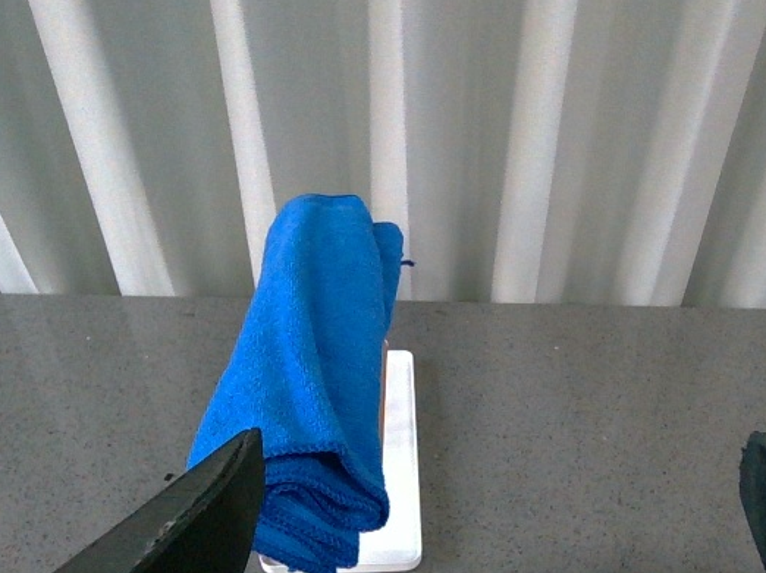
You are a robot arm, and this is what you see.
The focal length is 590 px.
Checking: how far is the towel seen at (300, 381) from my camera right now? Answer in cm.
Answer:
around 27.3 cm
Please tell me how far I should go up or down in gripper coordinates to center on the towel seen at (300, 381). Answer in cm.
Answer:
down: 8.8 cm
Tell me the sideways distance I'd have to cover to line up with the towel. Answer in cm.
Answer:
left: 7.6 cm
